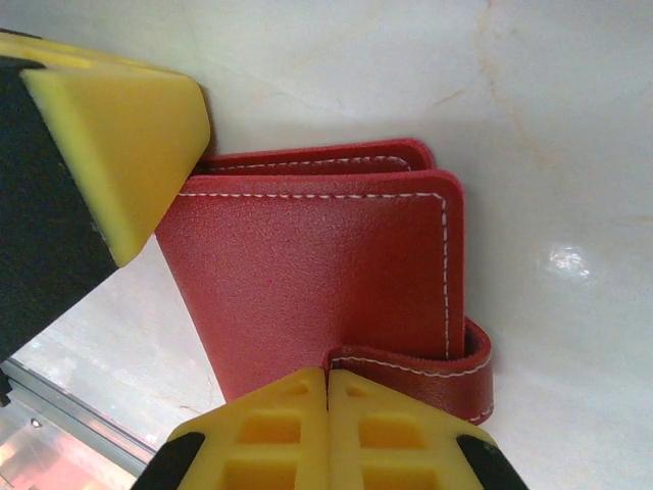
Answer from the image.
greater camera distance (the point at x=129, y=176, the point at x=145, y=371):
The point at x=145, y=371
the card holder at x=316, y=271 camera depth:
86 millimetres
est. distance the card holder at x=316, y=271 to the point at x=643, y=192:
59 millimetres
camera depth of the point at x=517, y=248:
77 millimetres
distance between the point at x=20, y=262 and the point at x=495, y=163:
81 millimetres
direct distance the point at x=145, y=371–the point at x=129, y=176:
144 millimetres
the point at x=20, y=262 camera depth:
63 millimetres
d(the point at x=517, y=248, the point at x=377, y=264):
27 millimetres
